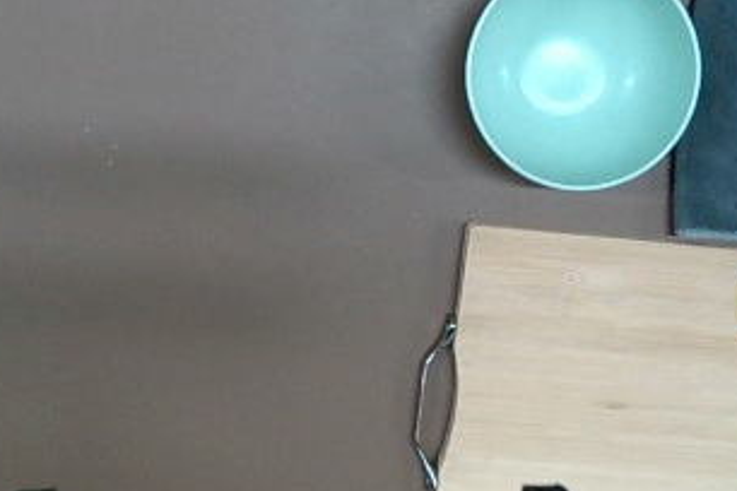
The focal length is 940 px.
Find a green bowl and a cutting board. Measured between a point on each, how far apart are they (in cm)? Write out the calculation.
Green bowl: pixel (581, 51), depth: about 56.2 cm
Cutting board: pixel (615, 376), depth: about 58.7 cm
Offset across the image: about 20.4 cm
Depth offset = 58.7 - 56.2 = 2.5 cm
Total distance = sqrt(offset across the image^2 + depth offset^2) = sqrt(20.4^2 + 2.5^2) = 20.6 cm
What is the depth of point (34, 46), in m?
0.57
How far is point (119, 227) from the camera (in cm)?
58.1
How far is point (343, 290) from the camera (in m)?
0.59
